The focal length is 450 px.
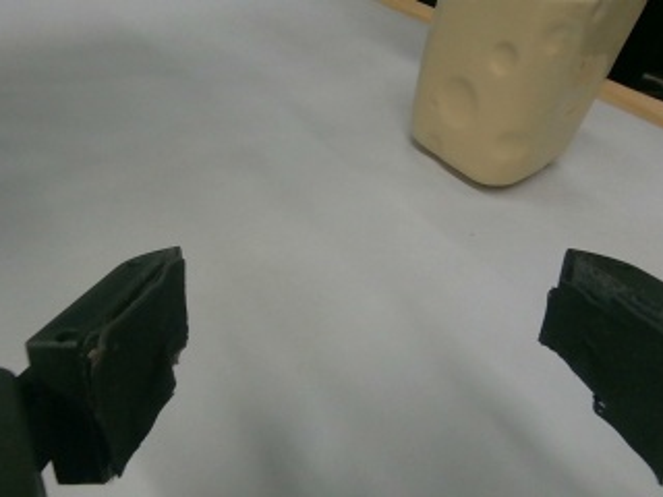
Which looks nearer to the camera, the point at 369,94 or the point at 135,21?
the point at 369,94

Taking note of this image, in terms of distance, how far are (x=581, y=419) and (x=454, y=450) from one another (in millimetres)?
55

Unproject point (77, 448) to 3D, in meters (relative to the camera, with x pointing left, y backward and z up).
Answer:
(0.037, -0.065, -0.029)

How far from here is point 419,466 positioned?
6.35 inches

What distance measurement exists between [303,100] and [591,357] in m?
0.29

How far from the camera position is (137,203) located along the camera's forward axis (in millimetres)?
243

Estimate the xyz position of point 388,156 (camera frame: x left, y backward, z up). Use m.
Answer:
(-0.037, -0.291, 0.059)

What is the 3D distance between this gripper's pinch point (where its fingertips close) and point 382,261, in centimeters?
11.7

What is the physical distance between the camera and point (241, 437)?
0.536 feet

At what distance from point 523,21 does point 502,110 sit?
0.04 meters

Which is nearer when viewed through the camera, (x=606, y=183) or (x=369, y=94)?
(x=606, y=183)

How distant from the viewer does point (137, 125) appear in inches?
11.62

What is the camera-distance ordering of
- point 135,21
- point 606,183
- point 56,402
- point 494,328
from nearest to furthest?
point 56,402, point 494,328, point 606,183, point 135,21

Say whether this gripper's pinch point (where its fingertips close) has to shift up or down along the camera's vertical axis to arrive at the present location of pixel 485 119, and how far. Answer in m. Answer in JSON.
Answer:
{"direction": "up", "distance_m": 0.078}

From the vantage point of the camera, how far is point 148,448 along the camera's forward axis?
0.16m

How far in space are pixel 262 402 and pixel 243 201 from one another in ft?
0.39

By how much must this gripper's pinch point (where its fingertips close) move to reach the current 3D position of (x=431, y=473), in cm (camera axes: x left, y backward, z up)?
(-2.9, -4.8, -7.2)

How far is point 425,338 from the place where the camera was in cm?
19.9

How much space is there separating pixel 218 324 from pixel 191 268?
1.43 inches

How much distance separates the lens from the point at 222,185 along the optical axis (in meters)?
0.26

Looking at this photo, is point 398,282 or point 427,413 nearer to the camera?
point 427,413

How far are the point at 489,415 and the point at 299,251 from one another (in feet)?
0.37

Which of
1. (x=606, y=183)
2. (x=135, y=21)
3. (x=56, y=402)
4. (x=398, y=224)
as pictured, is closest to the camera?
(x=56, y=402)

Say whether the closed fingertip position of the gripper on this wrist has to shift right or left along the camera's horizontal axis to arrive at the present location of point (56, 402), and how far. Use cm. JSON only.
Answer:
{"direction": "left", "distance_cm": 4.5}

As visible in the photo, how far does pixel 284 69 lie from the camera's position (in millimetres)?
366

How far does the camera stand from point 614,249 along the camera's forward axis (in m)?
0.25

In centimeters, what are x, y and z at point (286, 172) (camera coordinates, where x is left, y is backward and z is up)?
(2.7, -27.2, 4.6)
